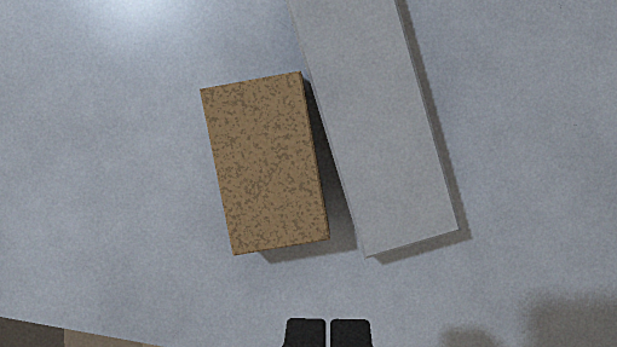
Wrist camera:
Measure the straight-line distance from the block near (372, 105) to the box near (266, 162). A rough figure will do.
roughly 47 mm
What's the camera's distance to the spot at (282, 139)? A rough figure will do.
roughly 194 mm
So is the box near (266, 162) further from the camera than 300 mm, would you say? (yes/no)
no
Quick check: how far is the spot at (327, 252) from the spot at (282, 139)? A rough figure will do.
roughly 62 mm
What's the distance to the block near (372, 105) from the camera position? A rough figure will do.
roughly 198 mm
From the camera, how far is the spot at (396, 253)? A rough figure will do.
roughly 228 mm
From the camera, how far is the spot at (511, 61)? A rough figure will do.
roughly 217 mm
